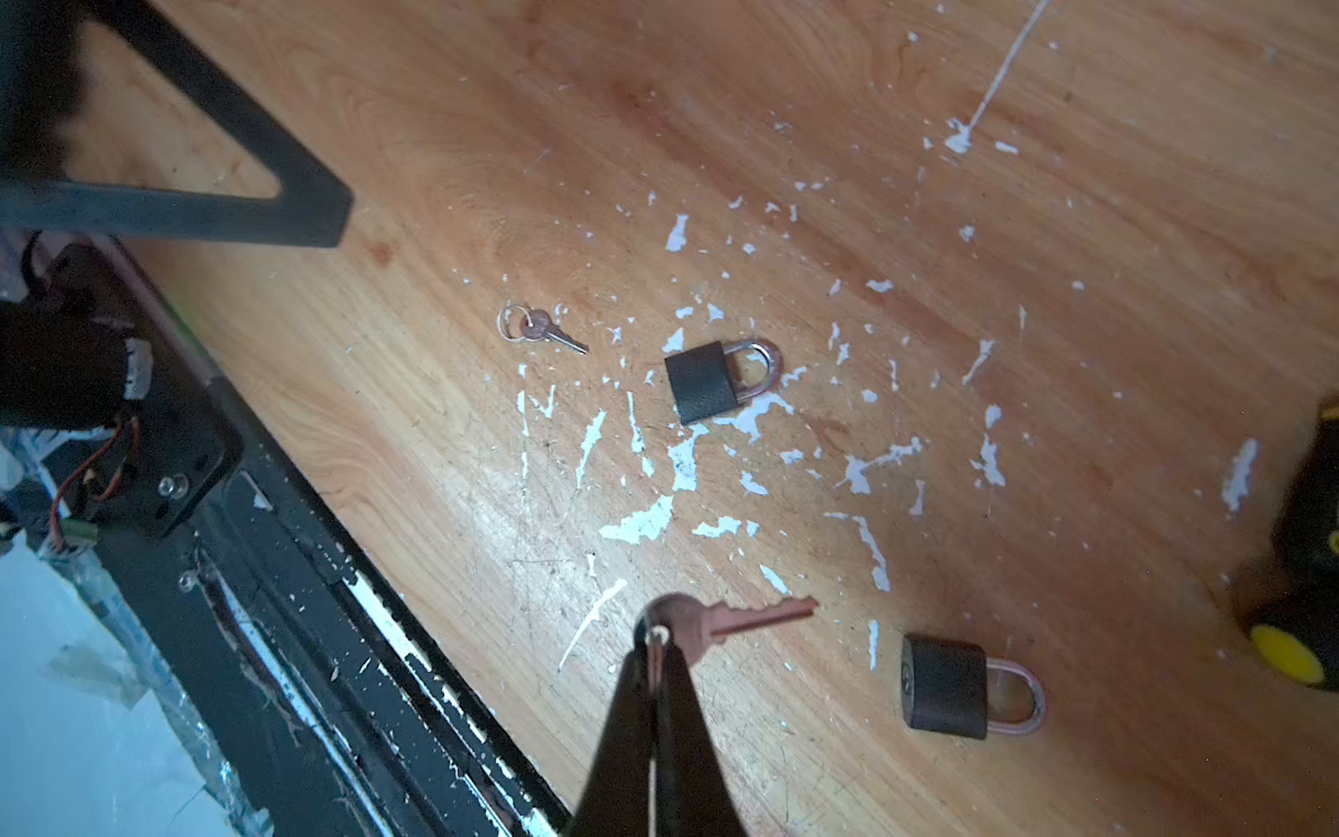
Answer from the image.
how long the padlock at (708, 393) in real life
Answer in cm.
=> At full length, the padlock at (708, 393) measures close to 5 centimetres.
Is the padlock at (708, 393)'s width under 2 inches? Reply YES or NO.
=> YES
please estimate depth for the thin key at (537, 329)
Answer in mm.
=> The distance from the camera to the thin key at (537, 329) is 250 millimetres.
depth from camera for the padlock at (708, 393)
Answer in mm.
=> The z-distance from the camera to the padlock at (708, 393) is 219 millimetres.
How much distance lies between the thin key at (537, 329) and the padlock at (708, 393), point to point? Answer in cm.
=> The distance from the thin key at (537, 329) to the padlock at (708, 393) is 10 centimetres.
